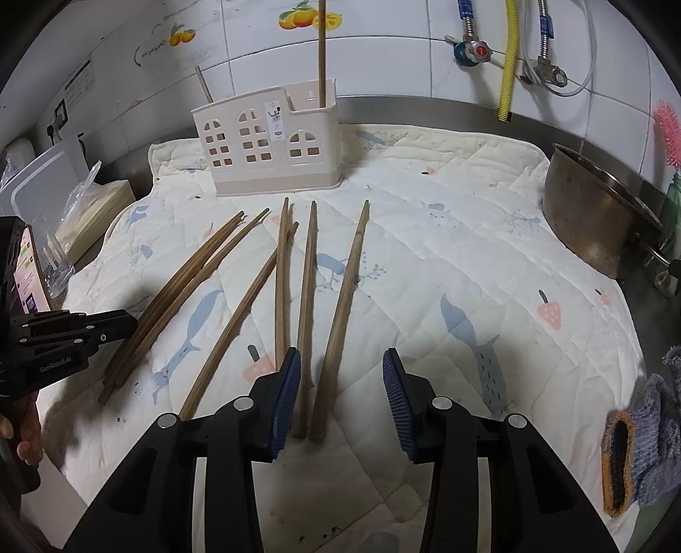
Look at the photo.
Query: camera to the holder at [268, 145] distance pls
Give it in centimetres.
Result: 28.0
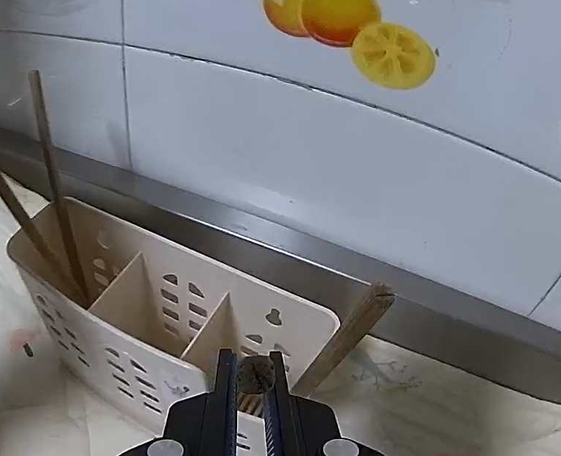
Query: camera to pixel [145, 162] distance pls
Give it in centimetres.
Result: 34.5
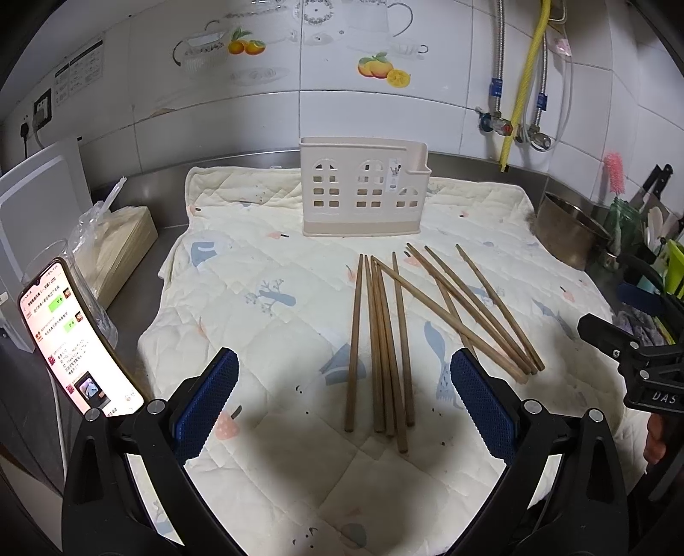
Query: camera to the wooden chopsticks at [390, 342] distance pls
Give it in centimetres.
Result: 24.7
